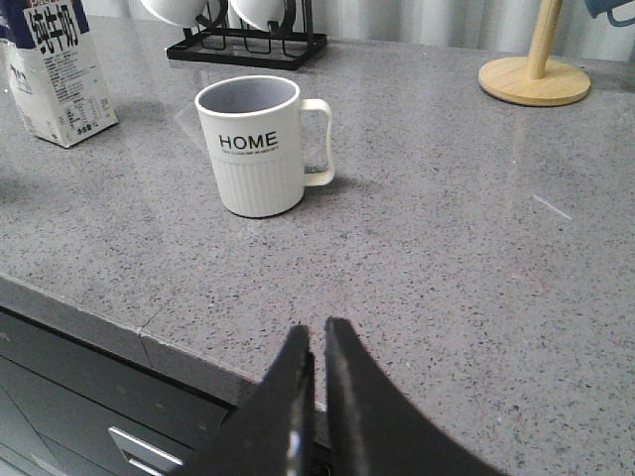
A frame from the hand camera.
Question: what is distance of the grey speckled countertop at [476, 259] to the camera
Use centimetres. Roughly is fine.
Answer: 35 centimetres

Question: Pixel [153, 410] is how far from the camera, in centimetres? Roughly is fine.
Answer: 43 centimetres

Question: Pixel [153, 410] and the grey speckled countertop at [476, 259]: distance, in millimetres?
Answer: 303 millimetres

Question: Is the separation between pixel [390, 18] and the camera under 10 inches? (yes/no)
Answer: No

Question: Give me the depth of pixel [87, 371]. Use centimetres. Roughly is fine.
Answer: 44 centimetres

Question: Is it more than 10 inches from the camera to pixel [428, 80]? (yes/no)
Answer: Yes

